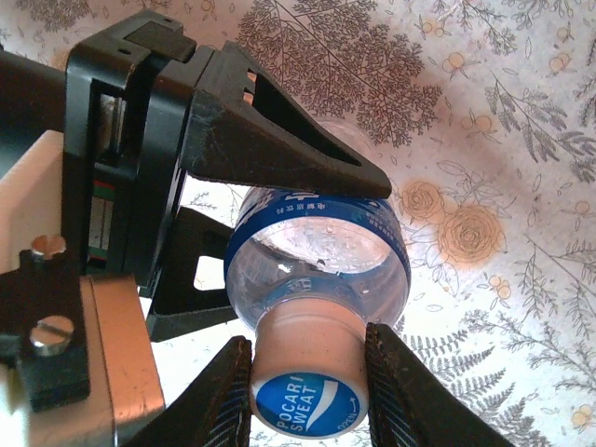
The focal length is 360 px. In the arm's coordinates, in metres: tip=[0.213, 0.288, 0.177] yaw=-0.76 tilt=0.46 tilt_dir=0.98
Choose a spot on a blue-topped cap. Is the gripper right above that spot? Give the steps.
Blue-topped cap: at (307, 405)
Where the gripper would land: (306, 348)
Offset right in the picture: about 0.001 m
Offset up in the picture: about -0.011 m
Picture right, in the arm's axes = (cos(yaw), sin(yaw)) = (cos(-0.76), sin(-0.76)) = (0.725, -0.689)
Picture up, in the arm's axes = (-sin(yaw), cos(yaw)) = (0.689, 0.725)
Move = offset right * picture right + offset up * picture up = 0.001 * (0.725, -0.689) + (-0.011) * (0.689, 0.725) = (-0.007, -0.009) m
Goal = tip + move = (0.213, 0.288) + (-0.007, -0.009) = (0.206, 0.279) m
Length of the move = sqrt((-0.007)^2 + (-0.009)^2) = 0.011 m
Lined up (within 0.02 m)? 0.011 < 0.02, so yes
